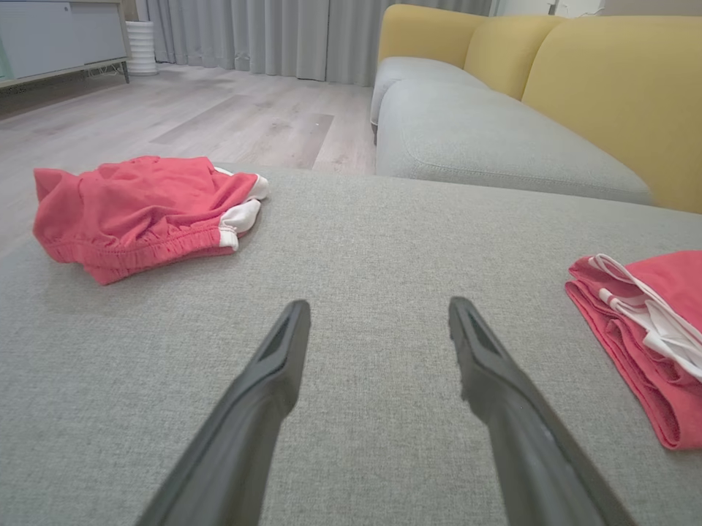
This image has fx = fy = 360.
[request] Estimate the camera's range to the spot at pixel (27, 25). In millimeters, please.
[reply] 1803 mm.
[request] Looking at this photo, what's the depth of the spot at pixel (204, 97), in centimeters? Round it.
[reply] 251 cm.
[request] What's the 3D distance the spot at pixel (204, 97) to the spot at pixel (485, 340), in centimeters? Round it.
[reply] 286 cm.
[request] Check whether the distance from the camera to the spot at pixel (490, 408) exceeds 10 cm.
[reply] Nope.
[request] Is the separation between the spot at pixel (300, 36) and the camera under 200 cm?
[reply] Nope.
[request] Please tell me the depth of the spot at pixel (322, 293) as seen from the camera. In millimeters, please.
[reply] 265 mm.
